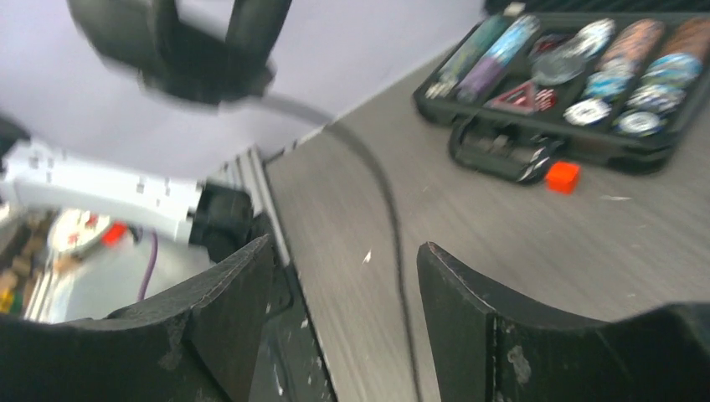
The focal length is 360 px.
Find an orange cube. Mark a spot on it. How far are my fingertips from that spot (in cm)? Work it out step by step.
Where the fingertips would meet: pixel (343, 249), depth: about 14.9 cm
Orange cube: pixel (563, 175), depth: about 41.1 cm
Ahead = object depth - fingertip depth = 41.1 - 14.9 = 26.2 cm
Right of the fingertips: about 24.6 cm
Down from the fingertips: about -5.2 cm
Straight-line distance = sqrt(ahead^2 + right^2 + down^2) = sqrt(26.2^2 + 24.6^2 + (-5.2)^2) = 36.3 cm
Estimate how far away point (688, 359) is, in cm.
3.5
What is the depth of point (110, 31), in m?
0.115
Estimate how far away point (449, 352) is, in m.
0.103
